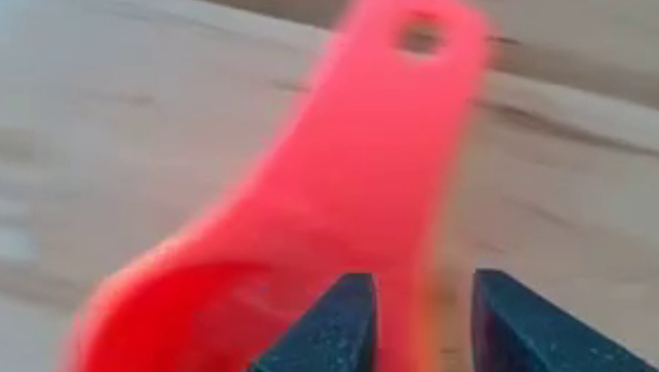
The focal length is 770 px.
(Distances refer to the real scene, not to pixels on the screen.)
distance from the spot at pixel (62,217) to the spot at pixel (224,140):
5.5 centimeters
larger camera distance the spot at pixel (62,217) or the spot at pixel (535,328):
the spot at pixel (62,217)
the spot at pixel (361,224) camera range:
15.3 centimeters
front-most of the spot at pixel (224,140), the spot at pixel (229,302):
the spot at pixel (229,302)
the spot at pixel (121,102) z-depth:
21.6 centimeters
Distance (the spot at pixel (229,302), the spot at pixel (535,328)):
9.2 centimeters
camera range to the spot at pixel (281,300):
16.2 centimeters
